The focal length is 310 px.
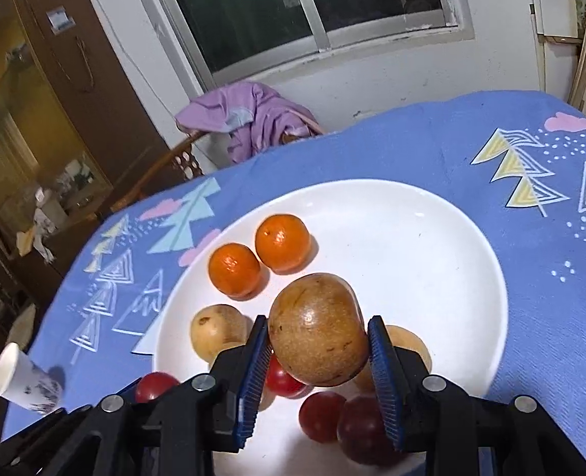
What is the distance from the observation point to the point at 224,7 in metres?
1.04

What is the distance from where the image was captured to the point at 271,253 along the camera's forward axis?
9.96 inches

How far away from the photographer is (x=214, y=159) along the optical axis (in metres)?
1.35

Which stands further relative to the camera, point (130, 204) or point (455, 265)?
point (130, 204)

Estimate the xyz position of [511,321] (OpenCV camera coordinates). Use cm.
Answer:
(14.4, 5.5, 16.5)

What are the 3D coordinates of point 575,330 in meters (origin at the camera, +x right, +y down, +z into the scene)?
(0.184, 0.061, 0.136)

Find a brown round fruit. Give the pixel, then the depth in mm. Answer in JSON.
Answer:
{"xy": [318, 329], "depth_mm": 101}

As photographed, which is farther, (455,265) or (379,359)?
(455,265)

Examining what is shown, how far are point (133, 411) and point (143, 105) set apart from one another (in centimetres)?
146.0

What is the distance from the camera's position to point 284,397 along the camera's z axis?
0.19 m

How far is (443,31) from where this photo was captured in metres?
0.91

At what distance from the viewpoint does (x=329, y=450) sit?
0.484ft

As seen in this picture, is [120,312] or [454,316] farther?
[120,312]

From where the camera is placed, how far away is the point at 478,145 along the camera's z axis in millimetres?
296

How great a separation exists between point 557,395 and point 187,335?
0.896 ft

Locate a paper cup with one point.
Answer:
(25,379)

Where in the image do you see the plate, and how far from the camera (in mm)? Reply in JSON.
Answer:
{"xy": [419, 254], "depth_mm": 225}

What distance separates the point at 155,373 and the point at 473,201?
286 mm

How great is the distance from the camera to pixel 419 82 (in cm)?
102.5

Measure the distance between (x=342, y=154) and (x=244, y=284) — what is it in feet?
0.70
